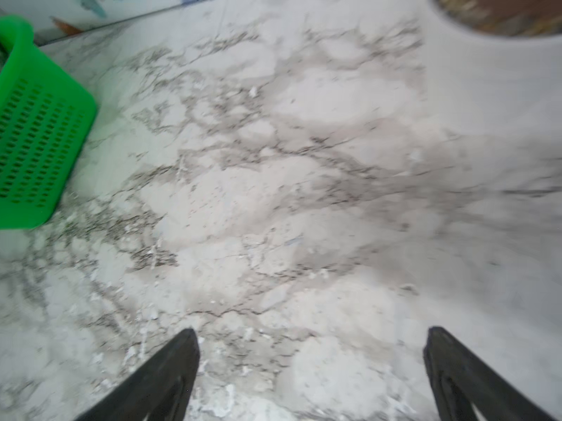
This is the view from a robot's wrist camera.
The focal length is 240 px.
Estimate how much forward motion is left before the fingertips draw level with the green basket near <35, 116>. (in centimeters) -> 23.2 cm
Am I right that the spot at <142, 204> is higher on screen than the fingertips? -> yes
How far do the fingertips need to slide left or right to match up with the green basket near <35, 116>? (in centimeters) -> left by 32.5 cm
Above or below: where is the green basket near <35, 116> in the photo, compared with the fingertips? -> above
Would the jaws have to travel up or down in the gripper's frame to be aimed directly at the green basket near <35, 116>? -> up
